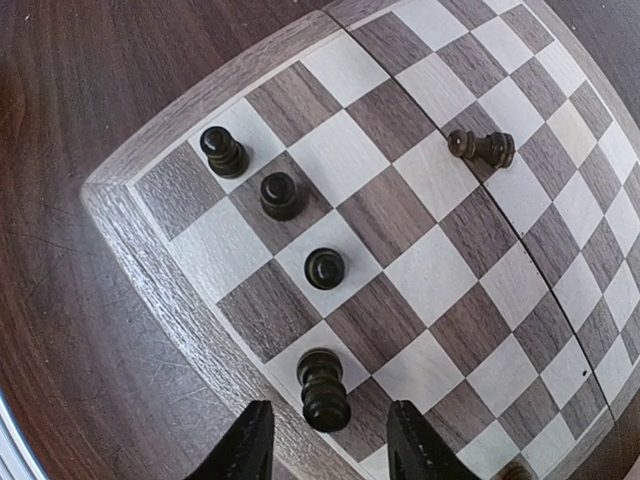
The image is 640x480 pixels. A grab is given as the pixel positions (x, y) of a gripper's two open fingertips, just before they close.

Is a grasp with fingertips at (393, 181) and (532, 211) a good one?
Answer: No

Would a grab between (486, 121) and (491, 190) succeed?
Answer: Yes

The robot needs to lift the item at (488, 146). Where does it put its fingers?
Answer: [[472, 188], [474, 114]]

